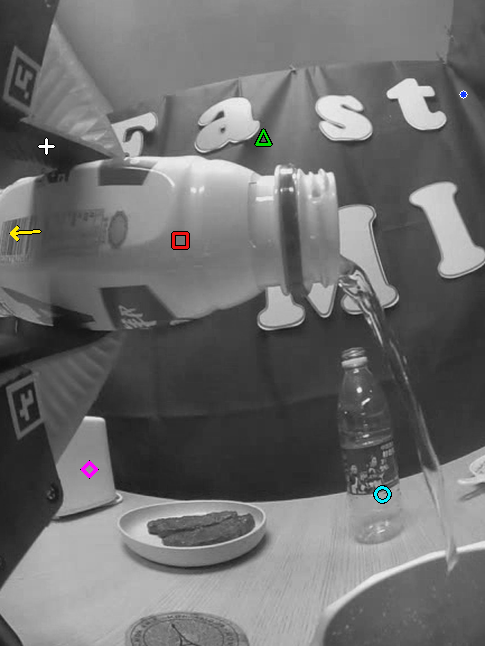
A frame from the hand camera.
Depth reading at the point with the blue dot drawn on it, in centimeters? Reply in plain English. 82.1 centimeters or so.
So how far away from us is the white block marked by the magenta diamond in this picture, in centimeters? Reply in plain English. Somewhere near 45.8 centimeters.
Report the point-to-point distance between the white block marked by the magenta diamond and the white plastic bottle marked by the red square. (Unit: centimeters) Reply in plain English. Somewhere around 49.8 centimeters.
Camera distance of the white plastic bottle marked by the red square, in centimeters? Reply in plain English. Somewhere near 9.0 centimeters.
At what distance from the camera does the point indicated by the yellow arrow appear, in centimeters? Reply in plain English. Approximately 10.2 centimeters.
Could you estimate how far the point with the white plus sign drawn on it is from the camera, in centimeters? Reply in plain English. 8.4 centimeters or so.
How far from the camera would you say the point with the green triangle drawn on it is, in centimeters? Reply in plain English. Somewhere near 98.1 centimeters.
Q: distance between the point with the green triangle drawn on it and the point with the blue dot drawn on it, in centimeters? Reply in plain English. My estimate is 80.5 centimeters.
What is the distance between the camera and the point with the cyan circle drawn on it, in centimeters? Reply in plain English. 32.4 centimeters.
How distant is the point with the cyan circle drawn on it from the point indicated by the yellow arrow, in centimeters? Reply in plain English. I'd say 39.5 centimeters.
